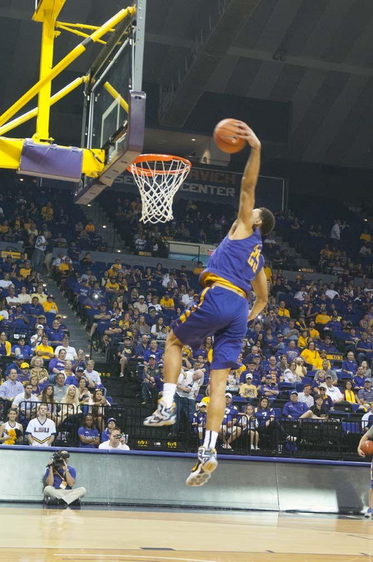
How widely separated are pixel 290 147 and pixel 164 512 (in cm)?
2579

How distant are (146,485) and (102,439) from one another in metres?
1.21

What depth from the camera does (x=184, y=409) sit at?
47.8ft

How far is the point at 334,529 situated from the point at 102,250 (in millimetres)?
17799

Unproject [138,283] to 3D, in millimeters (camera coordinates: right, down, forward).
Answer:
(-1473, 85, 22734)

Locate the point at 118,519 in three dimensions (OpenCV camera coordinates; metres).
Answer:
(-0.89, 3.14, 9.78)

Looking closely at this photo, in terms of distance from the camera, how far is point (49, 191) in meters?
28.8

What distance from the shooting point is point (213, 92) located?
31938mm

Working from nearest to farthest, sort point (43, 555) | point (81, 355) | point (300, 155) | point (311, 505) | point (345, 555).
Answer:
point (43, 555), point (345, 555), point (311, 505), point (81, 355), point (300, 155)

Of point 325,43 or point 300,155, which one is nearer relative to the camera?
point 325,43

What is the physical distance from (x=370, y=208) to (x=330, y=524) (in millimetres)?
27089

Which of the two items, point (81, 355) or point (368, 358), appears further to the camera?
point (368, 358)

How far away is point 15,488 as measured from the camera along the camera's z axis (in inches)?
481

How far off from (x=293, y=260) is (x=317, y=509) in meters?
16.9

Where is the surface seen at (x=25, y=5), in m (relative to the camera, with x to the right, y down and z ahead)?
(-5.66, -9.66, 26.09)

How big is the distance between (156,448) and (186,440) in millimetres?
653

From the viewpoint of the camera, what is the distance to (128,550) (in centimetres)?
683

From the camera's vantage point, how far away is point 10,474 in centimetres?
1214

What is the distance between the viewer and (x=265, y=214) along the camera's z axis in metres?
6.10

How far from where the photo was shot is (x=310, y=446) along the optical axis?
593 inches

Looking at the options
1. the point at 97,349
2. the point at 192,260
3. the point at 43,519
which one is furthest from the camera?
the point at 192,260

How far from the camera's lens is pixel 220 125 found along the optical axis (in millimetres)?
5770

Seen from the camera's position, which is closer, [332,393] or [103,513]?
[103,513]
